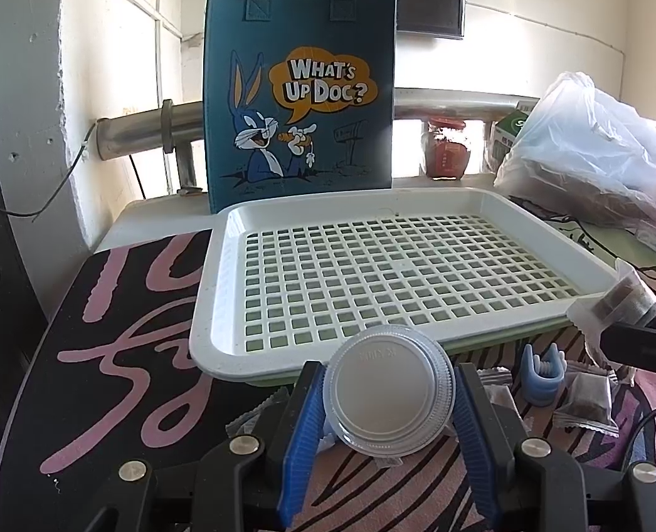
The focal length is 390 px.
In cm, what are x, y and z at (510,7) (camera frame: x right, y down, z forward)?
(87.2, -134.9, 148.7)

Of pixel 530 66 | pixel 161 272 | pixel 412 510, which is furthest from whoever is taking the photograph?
pixel 530 66

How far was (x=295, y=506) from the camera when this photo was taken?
0.072m

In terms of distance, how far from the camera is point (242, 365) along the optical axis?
187 millimetres

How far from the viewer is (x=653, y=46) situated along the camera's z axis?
144.9 cm

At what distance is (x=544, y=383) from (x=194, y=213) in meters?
0.446

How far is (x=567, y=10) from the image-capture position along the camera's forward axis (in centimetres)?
153.0

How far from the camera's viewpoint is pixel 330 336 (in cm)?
24.4

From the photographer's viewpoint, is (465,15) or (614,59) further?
(614,59)

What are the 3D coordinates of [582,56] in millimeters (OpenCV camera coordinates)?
(1469, -1291, 1687)

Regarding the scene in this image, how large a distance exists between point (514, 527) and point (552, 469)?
14 millimetres

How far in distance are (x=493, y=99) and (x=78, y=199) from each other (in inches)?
27.28

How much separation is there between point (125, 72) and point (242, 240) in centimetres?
50.8

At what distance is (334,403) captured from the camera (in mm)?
120

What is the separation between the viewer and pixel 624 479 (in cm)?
5.4

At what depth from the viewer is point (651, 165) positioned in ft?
1.225

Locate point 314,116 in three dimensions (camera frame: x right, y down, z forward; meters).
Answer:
(-0.022, -0.198, 0.486)

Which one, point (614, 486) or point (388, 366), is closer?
point (614, 486)

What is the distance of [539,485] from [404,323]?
0.193 metres

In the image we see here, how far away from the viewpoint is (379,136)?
505 mm

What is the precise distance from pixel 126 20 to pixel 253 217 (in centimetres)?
54.6

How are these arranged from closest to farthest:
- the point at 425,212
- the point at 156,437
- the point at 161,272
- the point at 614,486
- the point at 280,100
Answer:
the point at 614,486
the point at 156,437
the point at 161,272
the point at 425,212
the point at 280,100

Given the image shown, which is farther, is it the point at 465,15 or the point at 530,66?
the point at 530,66
